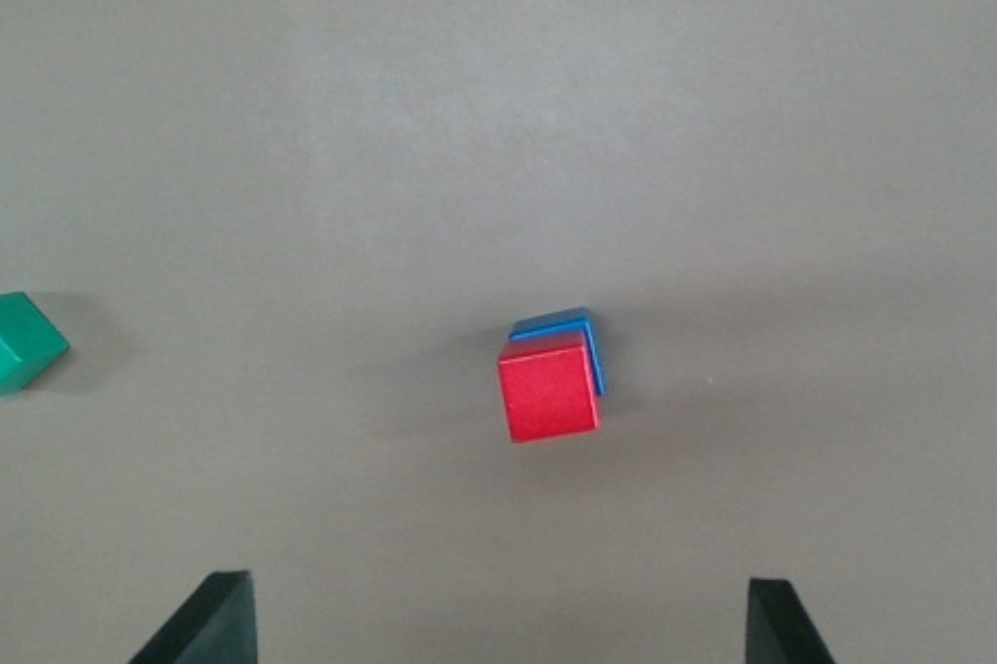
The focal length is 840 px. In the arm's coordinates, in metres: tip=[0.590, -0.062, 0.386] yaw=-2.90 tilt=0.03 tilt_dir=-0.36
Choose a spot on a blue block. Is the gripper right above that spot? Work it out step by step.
Blue block: pixel (574, 319)
Going straight down, the gripper lands at: (551, 343)
Offset right in the image ≈ 0.013 m
Offset up in the image ≈ 0.007 m
Image right, in the arm's axes = (cos(yaw), sin(yaw)) = (cos(-2.90), sin(-2.90)) = (-0.971, -0.239)
Image up, in the arm's axes = (-sin(yaw), cos(yaw)) = (0.239, -0.971)
Move = offset right × image right + offset up × image up = 0.013 × (-0.971, -0.239) + 0.007 × (0.239, -0.971) = (-0.011, -0.010) m
New position = tip + move = (0.590, -0.062) + (-0.011, -0.010) = (0.579, -0.072) m
Length of the move = √((-0.011)² + (-0.010)²) = 0.015 m
Lined up (within 0.02 m)? 0.015 < 0.02, so yes
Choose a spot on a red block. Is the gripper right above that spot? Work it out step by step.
Red block: pixel (546, 373)
Going straight down, the gripper lands at: (551, 343)
Offset right in the image ≈ -0.003 m
Offset up in the image ≈ -0.016 m
Image right, in the arm's axes = (cos(yaw), sin(yaw)) = (cos(-2.90), sin(-2.90)) = (-0.971, -0.239)
Image up, in the arm's axes = (-sin(yaw), cos(yaw)) = (0.239, -0.971)
Move = offset right × image right + offset up × image up = -0.003 × (-0.971, -0.239) + (-0.016) × (0.239, -0.971) = (-0.001, 0.016) m
New position = tip + move = (0.590, -0.062) + (-0.001, 0.016) = (0.589, -0.046) m
Length of the move = √((-0.001)² + 0.016²) = 0.016 m
Lined up (within 0.02 m)? 0.016 < 0.02, so yes
